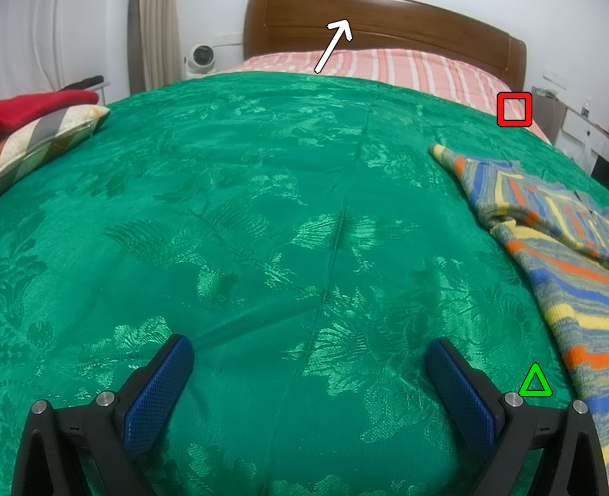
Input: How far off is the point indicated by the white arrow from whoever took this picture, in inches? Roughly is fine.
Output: 50 inches
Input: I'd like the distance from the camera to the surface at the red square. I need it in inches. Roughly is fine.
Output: 40 inches
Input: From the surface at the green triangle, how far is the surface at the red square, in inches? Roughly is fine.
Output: 63 inches
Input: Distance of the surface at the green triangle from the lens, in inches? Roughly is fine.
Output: 3 inches
